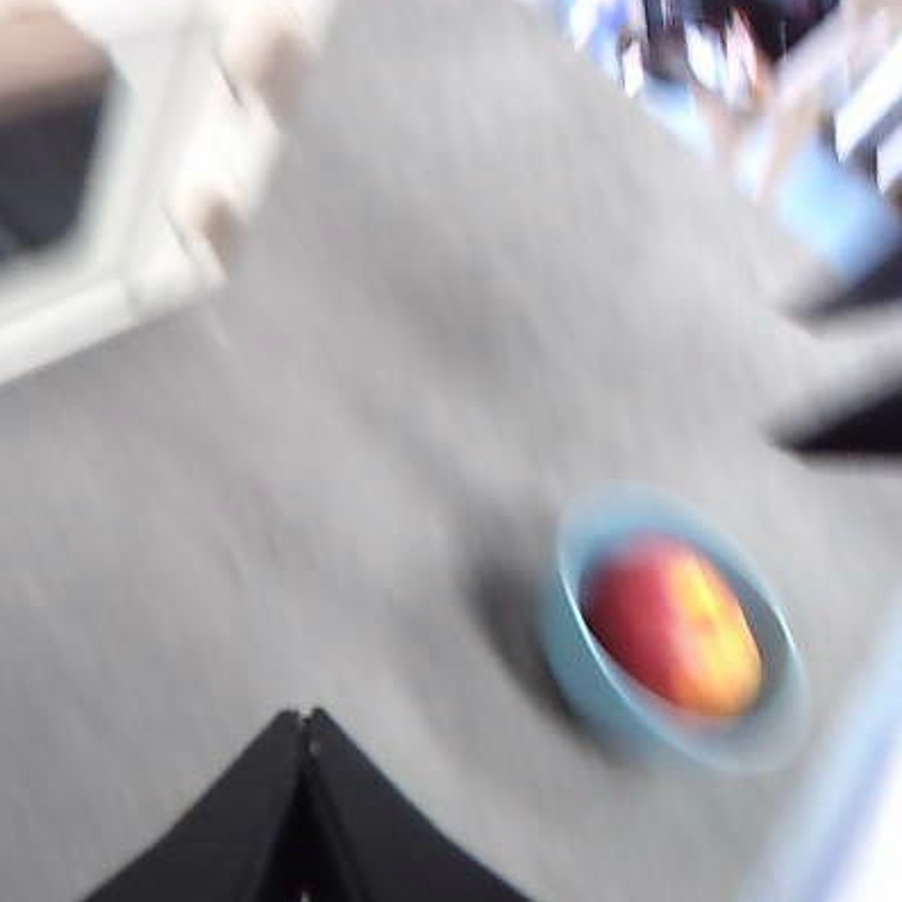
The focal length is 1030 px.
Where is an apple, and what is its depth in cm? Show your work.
Location: (660, 607)
Edge pixels: (608, 557), (752, 701)
Apparent size = √((752 − 608)² + (701 − 557)²) = 204 px
Actual size ≈ 8.5 cm
Depth = focal length × actual size ÷ apparent size = 1030 × 8.5 ÷ 204 = 42.9 cm
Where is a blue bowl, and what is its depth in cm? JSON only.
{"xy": [610, 703], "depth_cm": 44.0}
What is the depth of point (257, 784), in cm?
10.7
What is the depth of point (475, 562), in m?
0.508
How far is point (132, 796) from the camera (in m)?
0.378
